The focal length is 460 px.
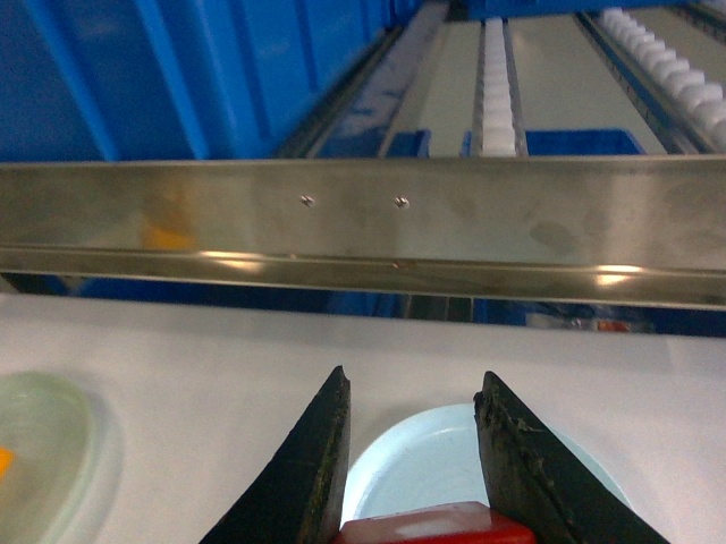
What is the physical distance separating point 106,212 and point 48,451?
0.197 metres

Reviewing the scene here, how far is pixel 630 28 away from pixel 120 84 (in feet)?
1.806

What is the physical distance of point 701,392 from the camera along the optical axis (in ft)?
1.025

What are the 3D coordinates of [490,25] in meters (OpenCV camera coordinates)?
(0.169, -0.346, 0.593)

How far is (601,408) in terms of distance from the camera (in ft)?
1.034

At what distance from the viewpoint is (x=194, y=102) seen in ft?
0.831

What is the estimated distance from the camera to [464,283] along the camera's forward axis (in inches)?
11.48

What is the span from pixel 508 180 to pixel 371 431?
200mm

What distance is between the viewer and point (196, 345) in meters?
0.406

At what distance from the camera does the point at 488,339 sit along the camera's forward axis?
367mm

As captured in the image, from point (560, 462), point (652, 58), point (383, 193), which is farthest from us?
point (652, 58)

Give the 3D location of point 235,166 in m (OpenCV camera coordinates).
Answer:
(-0.075, -0.069, 0.263)

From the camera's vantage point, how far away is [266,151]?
0.292 meters

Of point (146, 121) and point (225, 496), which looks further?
point (225, 496)

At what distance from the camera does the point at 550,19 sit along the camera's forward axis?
2.027ft

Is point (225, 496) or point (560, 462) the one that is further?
point (225, 496)

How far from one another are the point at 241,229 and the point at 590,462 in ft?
0.879
